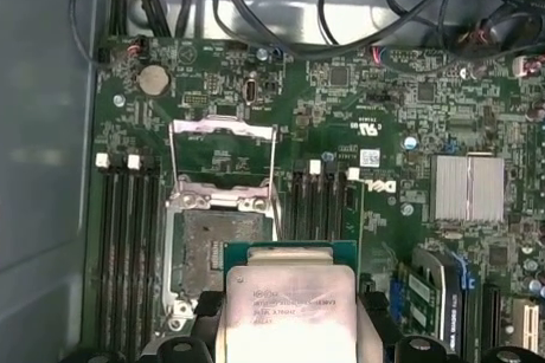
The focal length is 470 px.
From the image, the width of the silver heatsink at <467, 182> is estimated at 0.046 m.
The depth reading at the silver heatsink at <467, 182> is 0.300 m.
